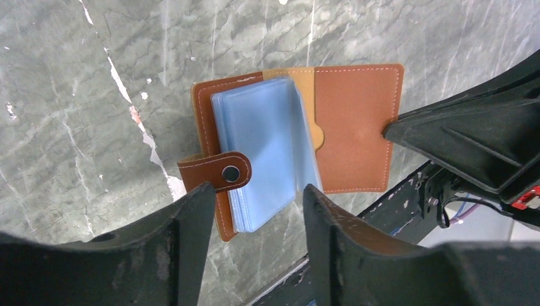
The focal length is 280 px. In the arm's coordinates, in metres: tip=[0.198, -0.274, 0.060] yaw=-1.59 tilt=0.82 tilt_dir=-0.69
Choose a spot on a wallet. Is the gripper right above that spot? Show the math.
Wallet: pixel (259, 111)
Where the gripper would land: (217, 161)
Error right in the picture ~ 0.015 m
Error up in the picture ~ 0.037 m
Picture right, in the arm's axes = (cos(yaw), sin(yaw)) = (cos(-1.59), sin(-1.59)) = (-0.019, -1.000)
Picture up, in the arm's axes = (-sin(yaw), cos(yaw)) = (1.000, -0.019)
Move = error right * picture right + error up * picture up = 0.015 * (-0.019, -1.000) + 0.037 * (1.000, -0.019) = (0.037, -0.016) m
Goal = tip + move = (0.198, -0.274) + (0.037, -0.016) = (0.235, -0.290) m
Length of the move = sqrt(0.037**2 + (-0.016)**2) = 0.040 m
Lined up (within 0.02 m)? 0.040 >= 0.02, so no
